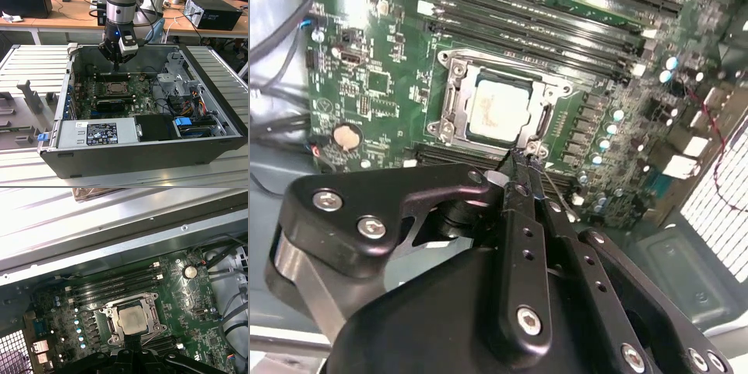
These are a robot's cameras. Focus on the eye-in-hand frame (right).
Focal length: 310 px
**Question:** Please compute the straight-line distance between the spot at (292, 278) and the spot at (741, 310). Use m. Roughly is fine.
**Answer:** 0.22 m

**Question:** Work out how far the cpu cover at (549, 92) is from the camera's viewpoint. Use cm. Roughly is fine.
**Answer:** 23 cm

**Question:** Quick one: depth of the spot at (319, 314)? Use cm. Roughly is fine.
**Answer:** 7 cm

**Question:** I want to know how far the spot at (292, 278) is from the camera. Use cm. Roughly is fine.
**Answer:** 7 cm

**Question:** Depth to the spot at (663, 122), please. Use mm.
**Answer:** 242 mm

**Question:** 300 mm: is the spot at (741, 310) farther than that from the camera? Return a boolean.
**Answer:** False

